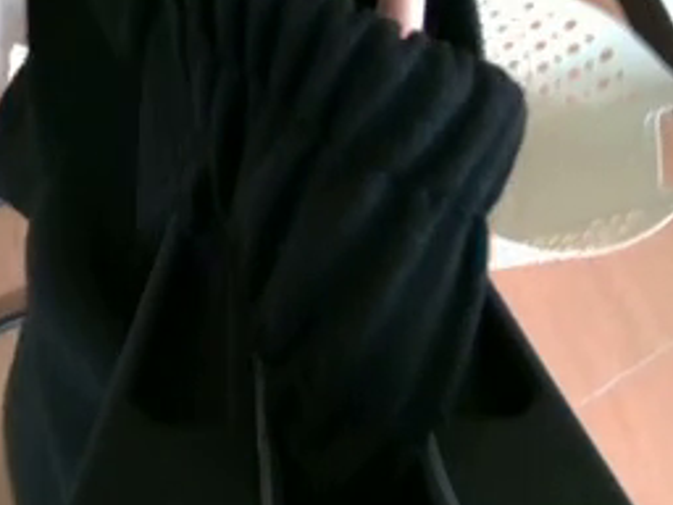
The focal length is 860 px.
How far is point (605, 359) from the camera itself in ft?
4.969

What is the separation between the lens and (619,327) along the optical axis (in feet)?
5.024

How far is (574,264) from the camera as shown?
152.6 centimetres

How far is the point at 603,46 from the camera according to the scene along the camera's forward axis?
123.2 cm

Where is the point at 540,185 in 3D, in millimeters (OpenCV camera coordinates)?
(306, -105, 1345)

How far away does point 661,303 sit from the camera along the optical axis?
156.6 centimetres

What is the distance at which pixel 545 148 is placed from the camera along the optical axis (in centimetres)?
136.9

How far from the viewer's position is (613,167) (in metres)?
1.266

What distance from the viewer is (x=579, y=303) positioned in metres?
1.515

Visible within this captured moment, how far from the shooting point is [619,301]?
1.540 metres
